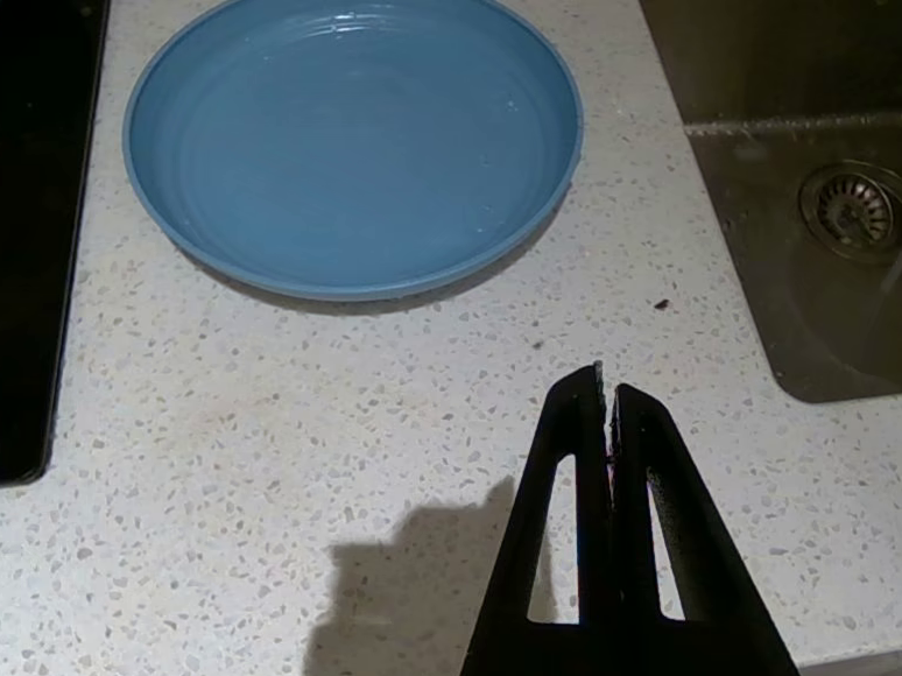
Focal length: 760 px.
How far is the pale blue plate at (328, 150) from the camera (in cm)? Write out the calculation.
Real size ≈ 19.8 cm
Edges: (124, 150), (579, 150)
Size in the image = 579 - 124 = 455 px
Distance from the camera = focal length × real size / size in the image = 760 × 19.8 / 455 = 33.1 cm
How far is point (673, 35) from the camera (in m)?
0.607
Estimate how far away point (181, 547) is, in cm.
27.5
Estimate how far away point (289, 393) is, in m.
0.305
